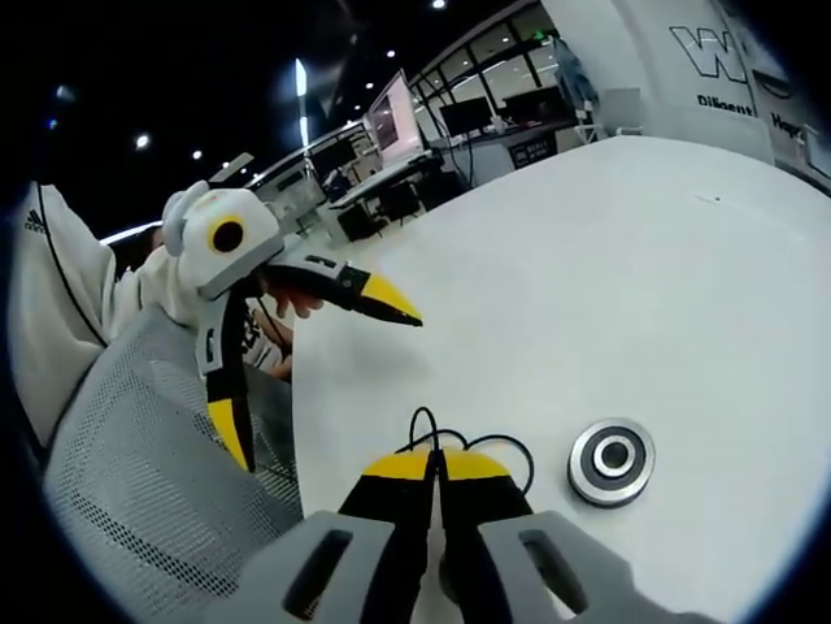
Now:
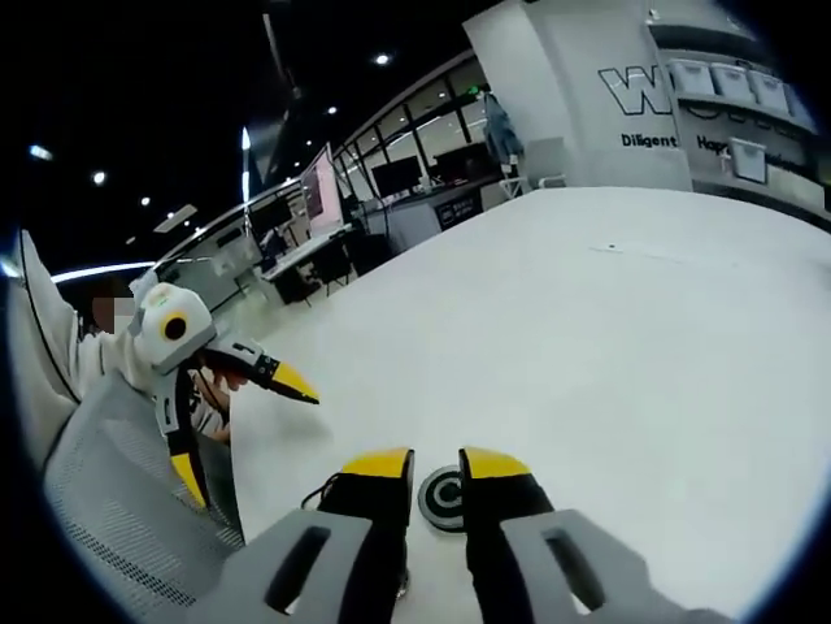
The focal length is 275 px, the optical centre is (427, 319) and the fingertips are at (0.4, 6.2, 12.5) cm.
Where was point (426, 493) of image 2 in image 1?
[581, 454]
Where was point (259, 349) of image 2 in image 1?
[341, 260]
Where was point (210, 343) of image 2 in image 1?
[276, 258]
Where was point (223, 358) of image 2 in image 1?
[293, 273]
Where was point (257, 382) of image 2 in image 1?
[337, 303]
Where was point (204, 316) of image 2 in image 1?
[268, 222]
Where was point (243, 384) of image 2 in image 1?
[316, 308]
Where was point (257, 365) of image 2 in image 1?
[340, 279]
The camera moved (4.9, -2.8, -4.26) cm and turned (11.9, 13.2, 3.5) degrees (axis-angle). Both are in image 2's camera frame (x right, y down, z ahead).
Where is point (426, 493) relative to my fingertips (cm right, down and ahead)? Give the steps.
Match in image 1: (581, 454)
Lens distortion: too large to triangulate
Depth: about 14.0 cm
Right of the camera: about -0.1 cm
Down from the camera: about 10.3 cm
Offset = (right, down, depth) - fingertips = (-0.1, 10.3, 14.0) - (0.4, 6.2, 12.5) = (-0.5, 4.1, 1.5) cm
Between the fingers? no
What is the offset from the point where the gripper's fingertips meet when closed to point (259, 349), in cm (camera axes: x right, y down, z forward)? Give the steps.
Match in image 1: (341, 260)
Lens distortion: too large to triangulate
Depth: about 22.8 cm
Right of the camera: about -16.2 cm
Down from the camera: about 2.8 cm
Offset = (right, down, depth) - fingertips = (-16.2, 2.8, 22.8) - (0.4, 6.2, 12.5) = (-16.6, -3.4, 10.3) cm
Between the fingers? no
